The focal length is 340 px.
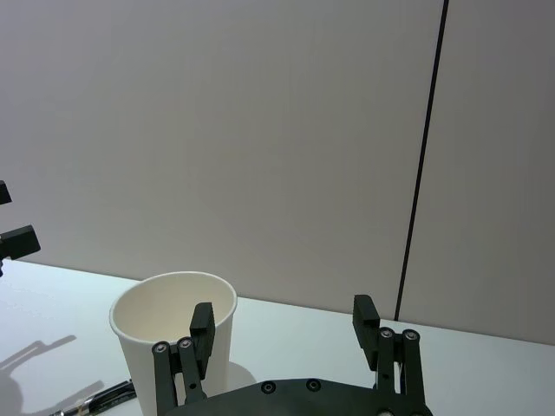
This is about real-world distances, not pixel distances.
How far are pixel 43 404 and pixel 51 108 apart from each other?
0.336 metres

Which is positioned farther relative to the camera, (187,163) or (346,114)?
(187,163)

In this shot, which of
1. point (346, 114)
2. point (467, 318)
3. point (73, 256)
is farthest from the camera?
point (73, 256)

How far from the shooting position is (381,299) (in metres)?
0.406

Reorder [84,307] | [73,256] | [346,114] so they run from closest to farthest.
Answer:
[346,114] → [84,307] → [73,256]

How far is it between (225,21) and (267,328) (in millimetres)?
341

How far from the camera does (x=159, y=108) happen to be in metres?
0.395

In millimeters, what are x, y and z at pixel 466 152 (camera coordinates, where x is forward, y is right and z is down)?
(332, 187, -55)

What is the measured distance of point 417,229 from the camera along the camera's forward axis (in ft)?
1.209

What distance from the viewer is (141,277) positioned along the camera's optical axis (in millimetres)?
485

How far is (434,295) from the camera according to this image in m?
0.388

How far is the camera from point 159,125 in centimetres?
40.2

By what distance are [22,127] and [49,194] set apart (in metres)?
0.093

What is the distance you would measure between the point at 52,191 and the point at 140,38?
252mm

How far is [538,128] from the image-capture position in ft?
1.020

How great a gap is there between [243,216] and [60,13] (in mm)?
313

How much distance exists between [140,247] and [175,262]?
5.5 cm

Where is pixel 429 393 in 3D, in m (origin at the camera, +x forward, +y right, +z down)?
(0.331, 0.151, 0.181)

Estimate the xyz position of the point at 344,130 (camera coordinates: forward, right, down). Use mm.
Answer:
(354, 72, -81)

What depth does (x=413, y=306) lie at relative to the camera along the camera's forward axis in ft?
1.311

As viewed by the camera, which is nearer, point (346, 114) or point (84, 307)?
point (346, 114)

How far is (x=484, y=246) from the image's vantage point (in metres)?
0.357

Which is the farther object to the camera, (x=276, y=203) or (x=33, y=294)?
(x=33, y=294)
